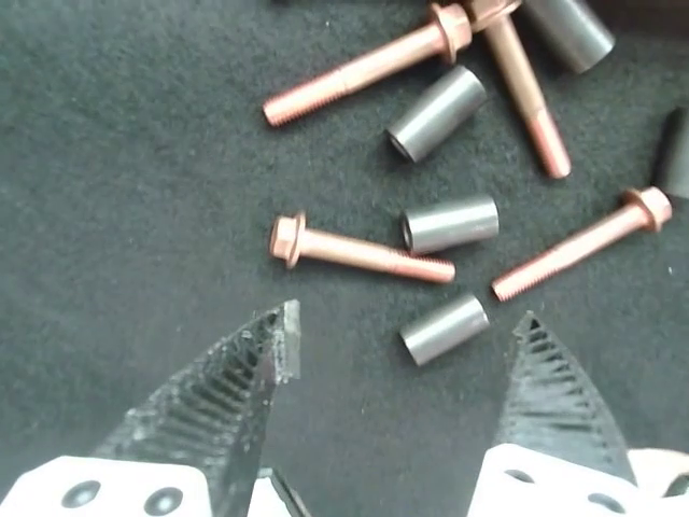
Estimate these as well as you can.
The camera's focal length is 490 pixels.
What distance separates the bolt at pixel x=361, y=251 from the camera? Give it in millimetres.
182 mm
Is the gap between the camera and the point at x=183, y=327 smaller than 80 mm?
no
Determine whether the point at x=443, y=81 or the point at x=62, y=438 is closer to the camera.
the point at x=443, y=81
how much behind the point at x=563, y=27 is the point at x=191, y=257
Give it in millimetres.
30 mm
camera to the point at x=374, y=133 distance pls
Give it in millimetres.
179 mm
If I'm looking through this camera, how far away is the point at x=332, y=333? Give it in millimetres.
199 mm
